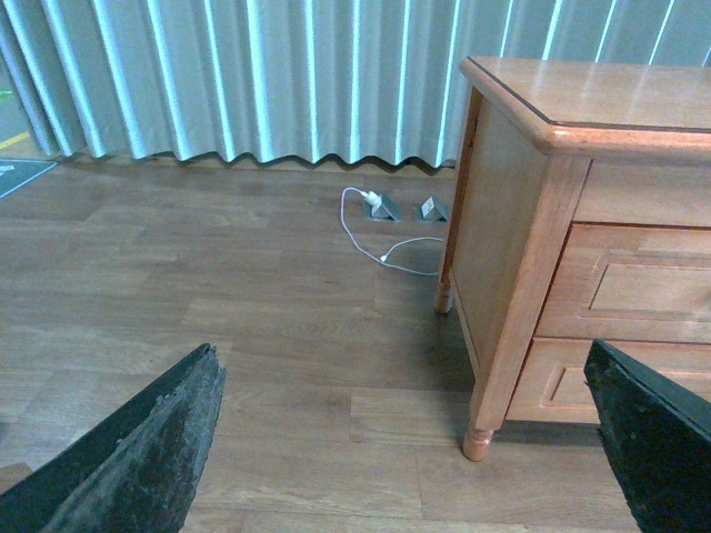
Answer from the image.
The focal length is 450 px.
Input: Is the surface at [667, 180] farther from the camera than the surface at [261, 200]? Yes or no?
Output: no
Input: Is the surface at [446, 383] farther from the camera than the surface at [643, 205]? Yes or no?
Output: yes
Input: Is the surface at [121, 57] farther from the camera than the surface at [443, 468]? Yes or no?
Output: yes
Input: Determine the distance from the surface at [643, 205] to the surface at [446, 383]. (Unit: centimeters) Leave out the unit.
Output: 49.6
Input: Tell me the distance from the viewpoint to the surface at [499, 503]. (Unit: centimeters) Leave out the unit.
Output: 62.6
